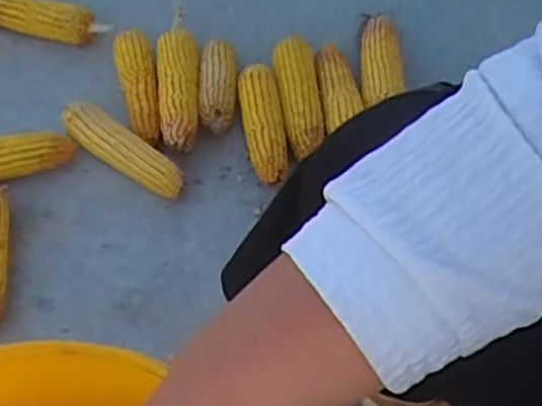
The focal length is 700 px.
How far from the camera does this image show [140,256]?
79.0 centimetres

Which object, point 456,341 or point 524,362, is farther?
point 524,362

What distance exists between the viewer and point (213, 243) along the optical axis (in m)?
0.807

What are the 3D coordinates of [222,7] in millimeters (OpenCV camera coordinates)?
(-72, -291, 1039)

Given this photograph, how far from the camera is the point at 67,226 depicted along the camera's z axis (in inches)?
31.82

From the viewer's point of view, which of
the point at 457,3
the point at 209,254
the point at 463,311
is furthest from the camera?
the point at 457,3

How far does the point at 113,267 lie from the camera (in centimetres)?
78.7

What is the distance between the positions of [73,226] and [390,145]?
0.587 m

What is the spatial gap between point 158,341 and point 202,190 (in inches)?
7.40

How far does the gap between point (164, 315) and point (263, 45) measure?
453mm

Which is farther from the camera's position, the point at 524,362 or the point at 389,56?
the point at 389,56

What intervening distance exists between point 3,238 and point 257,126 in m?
0.317

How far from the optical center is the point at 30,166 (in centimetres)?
83.0

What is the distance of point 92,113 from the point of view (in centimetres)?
84.3

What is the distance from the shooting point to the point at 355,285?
0.266 m

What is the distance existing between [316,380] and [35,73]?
31.19 inches

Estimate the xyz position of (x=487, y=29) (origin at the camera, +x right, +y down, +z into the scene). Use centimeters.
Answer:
(27.7, -22.1, 90.2)

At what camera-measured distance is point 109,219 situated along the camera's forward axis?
2.682 feet

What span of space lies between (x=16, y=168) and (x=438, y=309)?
678mm

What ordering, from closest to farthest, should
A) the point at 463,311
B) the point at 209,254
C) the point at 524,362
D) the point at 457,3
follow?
the point at 463,311 < the point at 524,362 < the point at 209,254 < the point at 457,3

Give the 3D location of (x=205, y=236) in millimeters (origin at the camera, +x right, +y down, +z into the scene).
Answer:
(-77, 39, 817)

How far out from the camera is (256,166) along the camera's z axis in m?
0.827
